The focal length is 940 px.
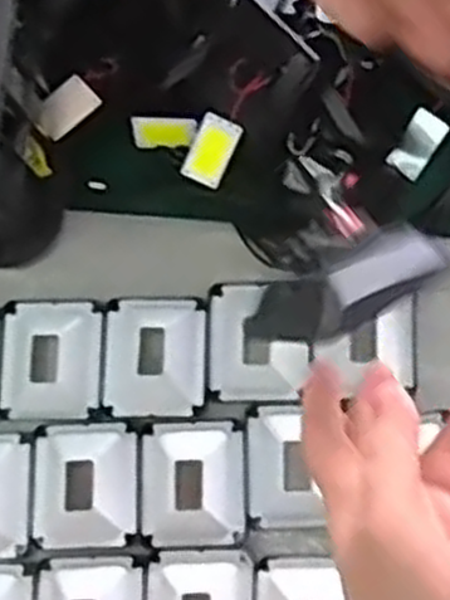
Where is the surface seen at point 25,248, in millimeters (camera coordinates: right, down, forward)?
(-135, -35, 672)

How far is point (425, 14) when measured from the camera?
11.04 inches

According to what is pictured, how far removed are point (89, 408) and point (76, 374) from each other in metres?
0.024

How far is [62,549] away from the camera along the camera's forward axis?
612 mm

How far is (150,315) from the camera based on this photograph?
0.640m

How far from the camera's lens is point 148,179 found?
2.203 feet

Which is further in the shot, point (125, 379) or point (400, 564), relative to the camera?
point (125, 379)

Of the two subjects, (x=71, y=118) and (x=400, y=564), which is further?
(x=71, y=118)

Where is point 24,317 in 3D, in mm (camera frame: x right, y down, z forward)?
(-132, 12, 652)

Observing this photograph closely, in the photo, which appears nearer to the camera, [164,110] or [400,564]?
[400,564]

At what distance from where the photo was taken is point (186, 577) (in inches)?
23.32

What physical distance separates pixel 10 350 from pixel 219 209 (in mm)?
167

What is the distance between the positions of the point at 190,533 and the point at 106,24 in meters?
0.343

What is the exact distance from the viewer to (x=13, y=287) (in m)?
0.664

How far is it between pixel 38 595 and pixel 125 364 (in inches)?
6.02

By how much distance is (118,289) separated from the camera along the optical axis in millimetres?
650

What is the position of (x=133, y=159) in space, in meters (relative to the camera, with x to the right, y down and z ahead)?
(-0.062, -0.098, 0.673)

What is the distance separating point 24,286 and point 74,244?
4.4 centimetres

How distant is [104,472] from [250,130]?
0.793 feet

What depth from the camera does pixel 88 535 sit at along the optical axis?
0.609m

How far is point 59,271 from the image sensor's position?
2.176ft
